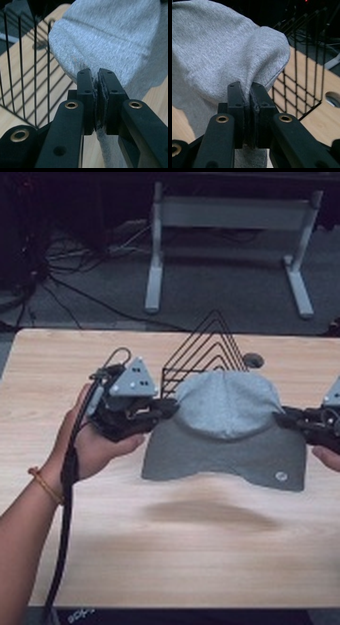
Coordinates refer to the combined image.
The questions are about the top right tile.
Estimate the distance between the camera and point column 200, row 20.
(A) 8.1 cm
(B) 3.7 cm
(C) 17.5 cm
(C)
Depth of the cloth near column 212, row 52 from the viewer?
(A) 31.2 cm
(B) 17.0 cm
(B)
how far is point column 188, row 138 from point column 233, row 123 in real life
(A) 23.7 cm
(B) 41.0 cm
(A)
Quick check: how far is the cloth near column 212, row 52 from point column 338, row 118?
(A) 32.1 cm
(B) 54.7 cm
(A)
